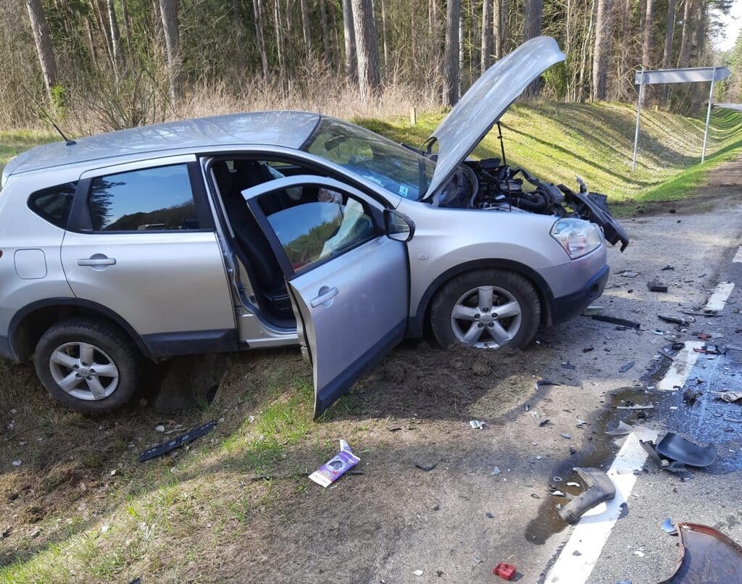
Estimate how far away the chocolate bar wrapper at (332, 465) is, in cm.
339.4
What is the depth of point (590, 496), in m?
2.949
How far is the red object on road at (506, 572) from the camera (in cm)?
259.2
